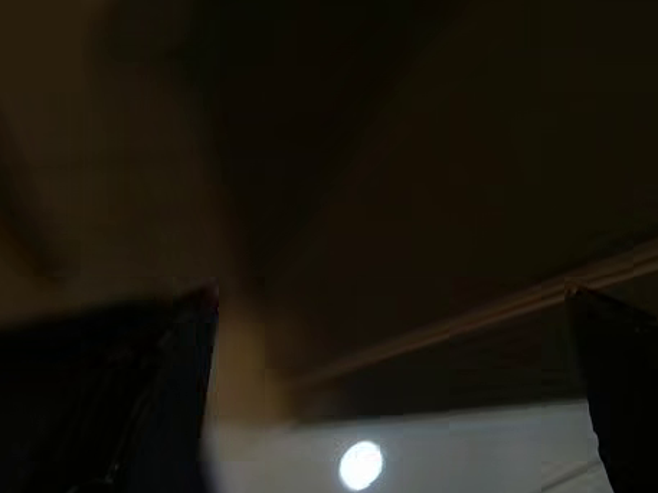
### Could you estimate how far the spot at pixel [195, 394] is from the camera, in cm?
9.2 centimeters

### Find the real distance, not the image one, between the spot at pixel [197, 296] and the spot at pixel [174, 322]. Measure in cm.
1.5 centimeters

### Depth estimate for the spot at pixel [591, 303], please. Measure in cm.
9.6 centimeters

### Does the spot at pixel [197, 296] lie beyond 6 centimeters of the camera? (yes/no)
yes

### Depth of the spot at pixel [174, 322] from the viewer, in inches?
3.3 inches

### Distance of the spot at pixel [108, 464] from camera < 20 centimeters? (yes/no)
yes

